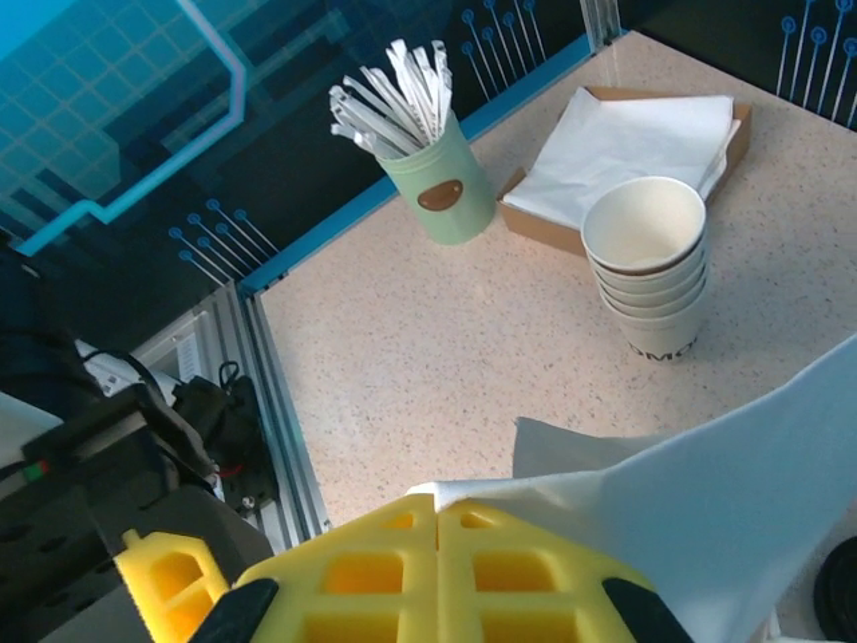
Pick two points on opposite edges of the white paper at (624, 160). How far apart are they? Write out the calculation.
Physical size ~ 21.6 cm
Edges: (538, 156), (724, 166)
Apparent size = sqrt((724 - 538)**2 + (166 - 156)**2) = 186 px
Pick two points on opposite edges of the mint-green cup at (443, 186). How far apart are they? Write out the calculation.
Physical size ~ 9.8 cm
Edges: (411, 207), (478, 165)
Apparent size = sqrt((478 - 411)**2 + (207 - 165)**2) = 79 px
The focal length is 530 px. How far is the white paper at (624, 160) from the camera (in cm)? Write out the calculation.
Depth = focal length * physical size / apparent size = 530 * 21.6 / 186 = 61.5 cm
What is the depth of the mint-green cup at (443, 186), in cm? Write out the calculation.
Depth = focal length * physical size / apparent size = 530 * 9.8 / 79 = 65.7 cm
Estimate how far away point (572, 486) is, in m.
0.096
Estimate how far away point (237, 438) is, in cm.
64.1
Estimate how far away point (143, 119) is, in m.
0.673
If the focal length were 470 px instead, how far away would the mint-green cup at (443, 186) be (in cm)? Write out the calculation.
Depth = focal length * physical size / apparent size = 470 * 9.8 / 79 = 58.3 cm
